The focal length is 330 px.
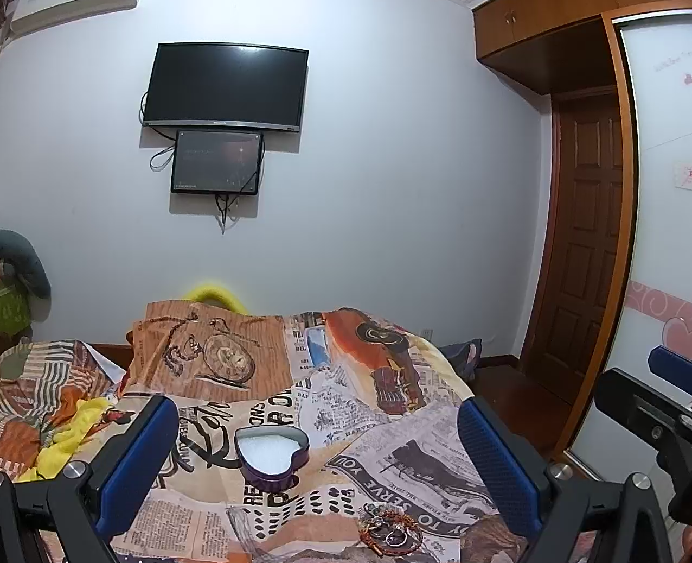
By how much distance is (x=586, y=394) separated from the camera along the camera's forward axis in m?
1.054

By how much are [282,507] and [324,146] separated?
5.003ft

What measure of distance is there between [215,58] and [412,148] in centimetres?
110.4

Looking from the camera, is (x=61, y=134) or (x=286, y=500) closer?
(x=286, y=500)

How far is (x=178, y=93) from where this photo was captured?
3.897 feet

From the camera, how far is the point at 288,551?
0.731 feet

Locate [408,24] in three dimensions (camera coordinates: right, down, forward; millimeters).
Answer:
(401, -1507, 1502)

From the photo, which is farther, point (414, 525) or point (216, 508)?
point (216, 508)

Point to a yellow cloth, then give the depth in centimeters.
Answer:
(66, 432), 38.3 centimeters

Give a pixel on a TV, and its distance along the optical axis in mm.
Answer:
(224,87), 1251 mm

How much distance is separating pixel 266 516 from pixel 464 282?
1887 millimetres

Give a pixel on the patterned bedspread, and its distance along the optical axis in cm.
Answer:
[371,378], 70.6 cm

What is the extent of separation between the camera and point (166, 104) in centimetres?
118.3

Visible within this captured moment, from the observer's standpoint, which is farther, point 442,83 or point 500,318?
point 500,318

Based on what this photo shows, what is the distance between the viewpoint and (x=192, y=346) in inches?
26.41

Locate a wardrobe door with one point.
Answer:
[685,258]

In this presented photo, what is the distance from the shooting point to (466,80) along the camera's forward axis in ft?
5.547

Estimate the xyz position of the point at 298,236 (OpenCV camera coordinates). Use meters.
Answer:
(-0.227, -0.217, 1.594)

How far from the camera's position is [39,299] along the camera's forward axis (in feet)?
3.868

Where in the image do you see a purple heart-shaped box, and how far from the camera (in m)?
[271, 456], 0.375 m

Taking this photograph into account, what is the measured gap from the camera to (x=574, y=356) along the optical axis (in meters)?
1.671

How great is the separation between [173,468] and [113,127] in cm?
155.9
